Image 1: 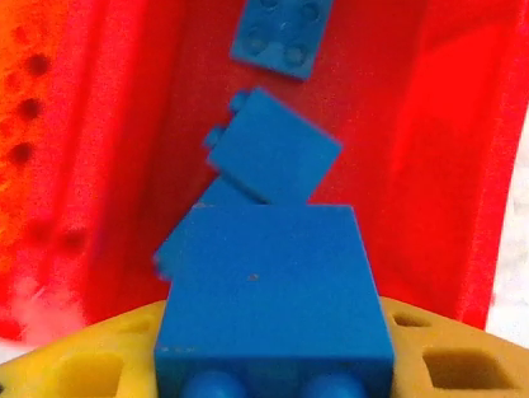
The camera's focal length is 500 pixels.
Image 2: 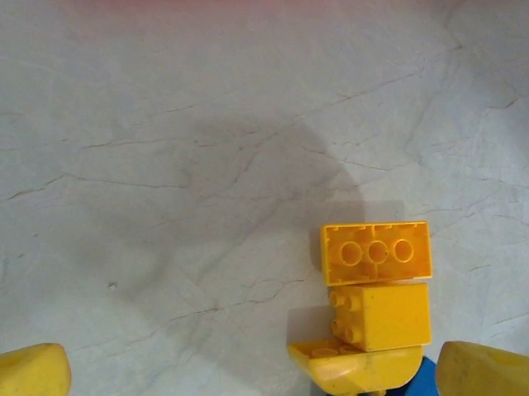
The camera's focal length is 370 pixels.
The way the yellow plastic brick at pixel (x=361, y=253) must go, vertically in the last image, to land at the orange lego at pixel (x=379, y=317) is down.
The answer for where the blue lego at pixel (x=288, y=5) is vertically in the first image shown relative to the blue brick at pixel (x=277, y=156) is up.
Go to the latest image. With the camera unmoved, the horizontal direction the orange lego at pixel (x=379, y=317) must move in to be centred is left.
